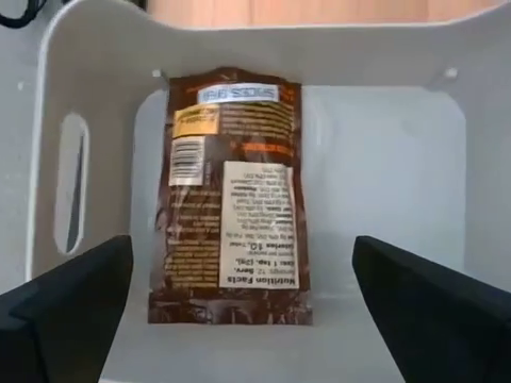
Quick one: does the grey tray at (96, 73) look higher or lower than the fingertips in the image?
higher
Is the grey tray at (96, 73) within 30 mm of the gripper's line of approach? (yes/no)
no
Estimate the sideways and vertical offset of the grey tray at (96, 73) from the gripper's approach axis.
61 mm to the left, 54 mm up
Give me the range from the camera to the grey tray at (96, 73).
150 mm
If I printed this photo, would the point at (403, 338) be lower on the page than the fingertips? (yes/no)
yes
